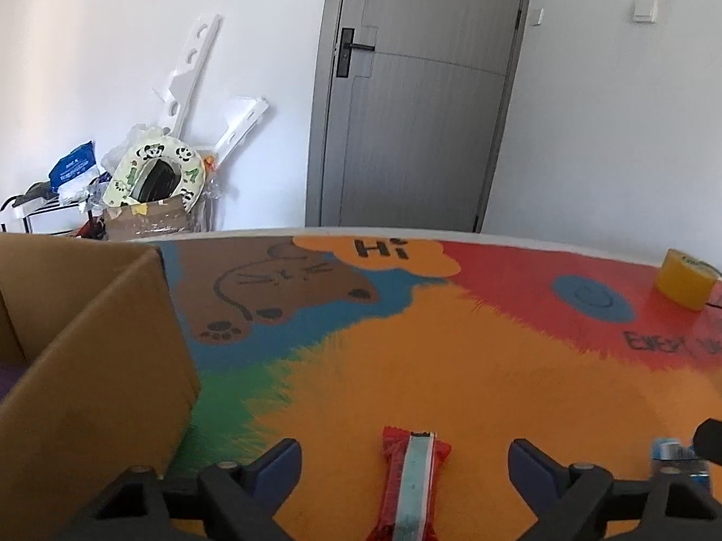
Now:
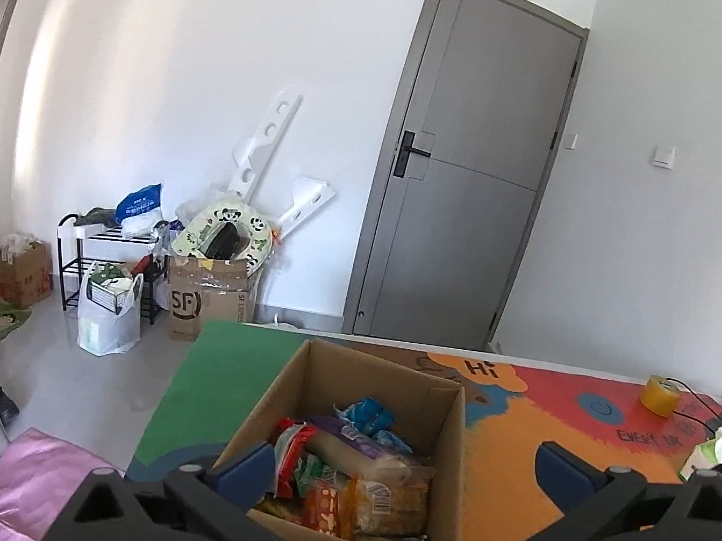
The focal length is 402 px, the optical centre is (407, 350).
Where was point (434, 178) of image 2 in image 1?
[382, 73]
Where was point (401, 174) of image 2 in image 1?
[345, 75]
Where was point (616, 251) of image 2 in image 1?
[604, 122]
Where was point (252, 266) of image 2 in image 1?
[189, 200]
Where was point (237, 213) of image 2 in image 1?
[160, 147]
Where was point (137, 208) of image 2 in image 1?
[71, 172]
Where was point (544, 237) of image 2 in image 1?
[520, 123]
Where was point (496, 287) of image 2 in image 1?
[474, 185]
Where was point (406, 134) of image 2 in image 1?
[344, 31]
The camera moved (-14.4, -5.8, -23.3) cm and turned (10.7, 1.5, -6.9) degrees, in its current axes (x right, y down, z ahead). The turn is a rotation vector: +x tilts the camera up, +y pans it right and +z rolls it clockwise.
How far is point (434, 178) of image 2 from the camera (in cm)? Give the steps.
In image 1: (382, 73)
Lens distortion: too large to triangulate
Depth ≈ 179.7 cm
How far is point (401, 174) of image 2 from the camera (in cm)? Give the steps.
In image 1: (345, 75)
Lens distortion: too large to triangulate
Depth ≈ 176.5 cm
